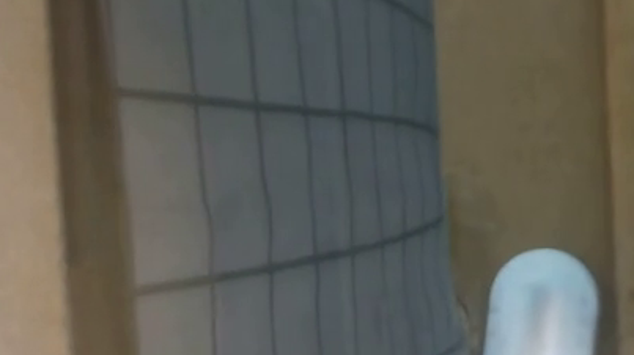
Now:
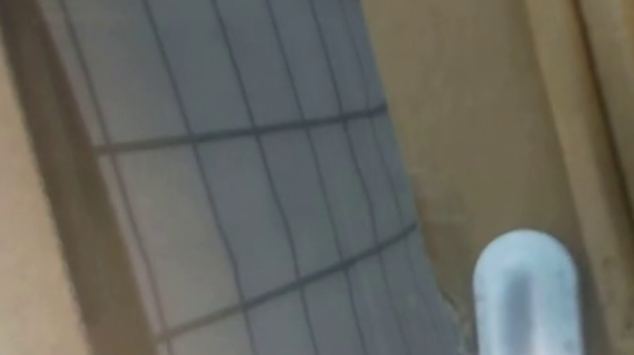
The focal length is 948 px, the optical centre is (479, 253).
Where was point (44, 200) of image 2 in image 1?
[52, 127]
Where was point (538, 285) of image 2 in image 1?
[558, 307]
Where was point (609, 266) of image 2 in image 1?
out of view
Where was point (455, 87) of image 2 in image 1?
[511, 92]
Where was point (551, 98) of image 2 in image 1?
[610, 120]
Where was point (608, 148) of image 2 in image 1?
out of view
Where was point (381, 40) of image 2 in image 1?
[444, 30]
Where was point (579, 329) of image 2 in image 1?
out of view
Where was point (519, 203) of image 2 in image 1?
[555, 220]
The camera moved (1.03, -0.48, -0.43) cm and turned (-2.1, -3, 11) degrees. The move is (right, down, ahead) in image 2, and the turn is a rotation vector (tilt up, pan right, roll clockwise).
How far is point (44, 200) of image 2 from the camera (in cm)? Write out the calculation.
In image 1: (52, 127)
Lens distortion: small
With the camera's turn undone = (52, 127) rotated by (2.1, 3, -11) degrees = (90, 173)
Shift in x = 90 − 44 = 46 px
Pixels from centre = 90 − 479 = -389 px
Depth = (focal length × move right − pixels from centre × move ahead) ÷ shift = (948 × 1.03 − (-389) × (-0.43)) ÷ 46 = (976.44 − 167.27) ÷ 46 = 809.17 ÷ 46 = 17.6 cm
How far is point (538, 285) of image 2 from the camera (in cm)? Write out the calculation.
In image 1: (558, 307)
Lens distortion: small
With the camera's turn undone = (558, 307) rotated by (2.1, 3, -11) degrees = (613, 252)
Shift in x = 613 − 538 = 75 px
Pixels from centre = 613 − 479 = 134 px
Depth = (focal length × move right − pixels from centre × move ahead) ÷ shift = (948 × 1.03 − 134 × (-0.43)) ÷ 75 = (976.44 − (-57.62)) ÷ 75 = 1034.06 ÷ 75 = 13.8 cm
